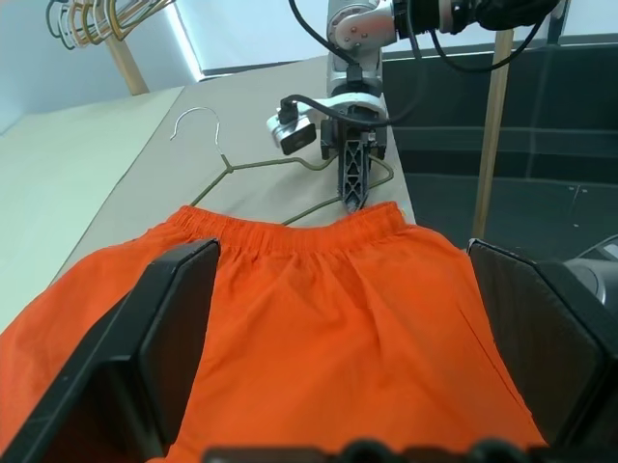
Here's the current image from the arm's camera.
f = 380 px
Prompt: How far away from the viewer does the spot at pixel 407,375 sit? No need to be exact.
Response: 0.26 m.

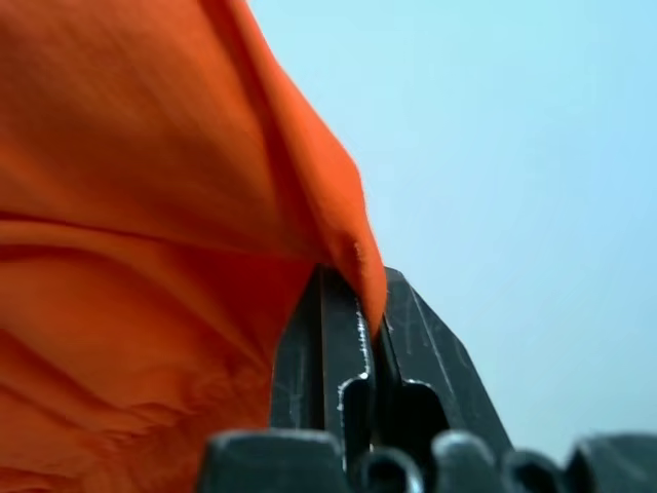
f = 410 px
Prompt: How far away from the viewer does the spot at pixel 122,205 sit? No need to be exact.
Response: 0.08 m.

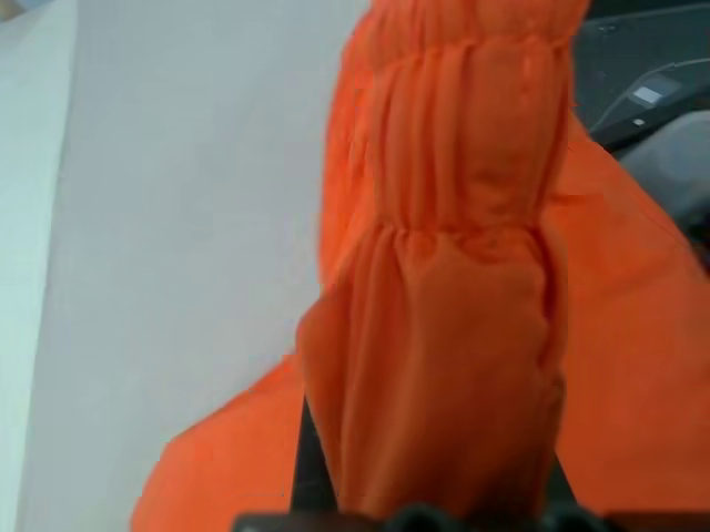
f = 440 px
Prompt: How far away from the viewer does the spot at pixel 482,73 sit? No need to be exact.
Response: 0.08 m.

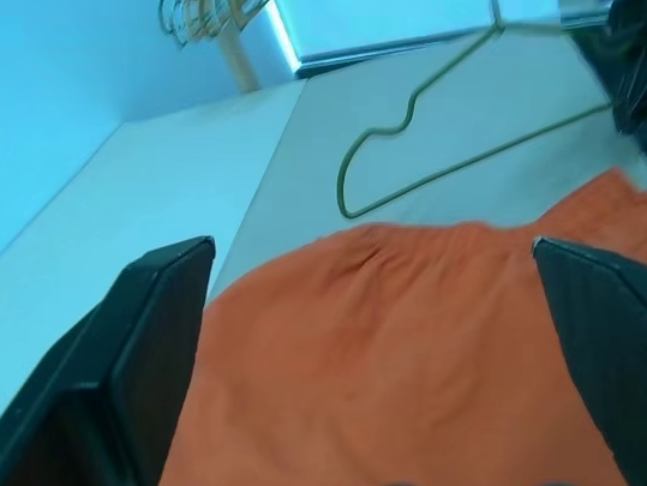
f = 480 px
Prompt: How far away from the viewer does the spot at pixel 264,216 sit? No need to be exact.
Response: 0.52 m.

